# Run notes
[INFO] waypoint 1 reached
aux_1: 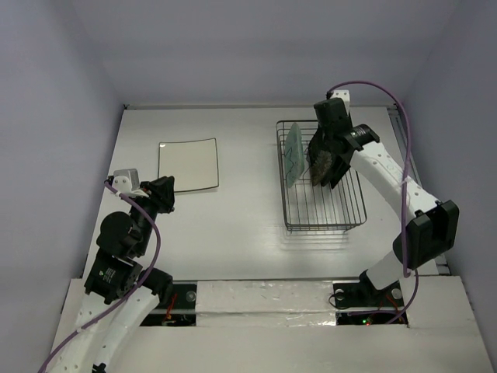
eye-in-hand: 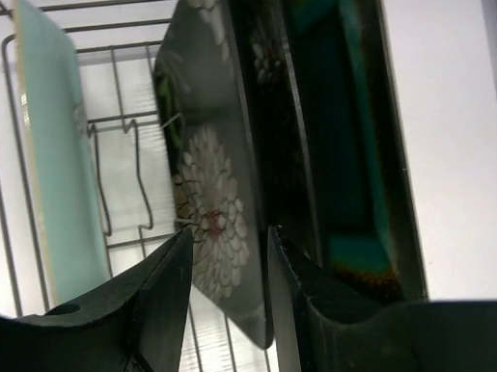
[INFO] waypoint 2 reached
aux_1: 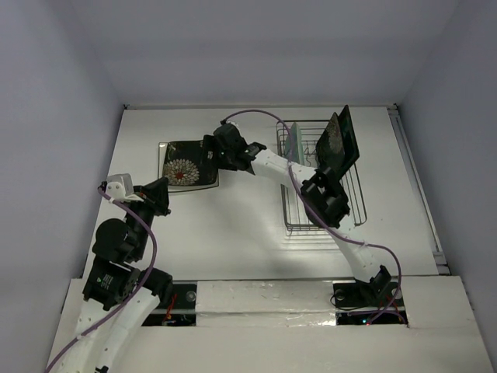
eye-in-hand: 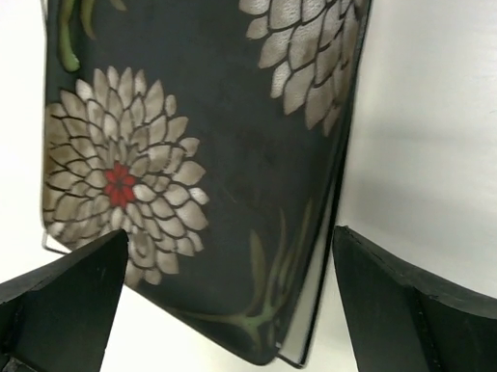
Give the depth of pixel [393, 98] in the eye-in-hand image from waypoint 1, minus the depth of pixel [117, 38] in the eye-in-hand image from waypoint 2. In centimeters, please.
-5.6cm

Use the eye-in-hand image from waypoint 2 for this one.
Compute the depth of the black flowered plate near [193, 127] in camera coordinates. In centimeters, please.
19.5cm

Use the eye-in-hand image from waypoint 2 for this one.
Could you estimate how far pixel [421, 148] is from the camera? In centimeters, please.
15.2cm

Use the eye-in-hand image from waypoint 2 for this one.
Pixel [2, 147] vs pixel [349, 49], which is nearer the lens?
Pixel [349, 49]

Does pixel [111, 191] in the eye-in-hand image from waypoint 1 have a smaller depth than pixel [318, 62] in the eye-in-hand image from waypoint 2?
No

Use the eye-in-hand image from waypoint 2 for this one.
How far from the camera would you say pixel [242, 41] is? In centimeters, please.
17.1cm

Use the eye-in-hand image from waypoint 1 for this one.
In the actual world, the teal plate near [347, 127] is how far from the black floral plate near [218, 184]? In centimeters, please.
7.4cm

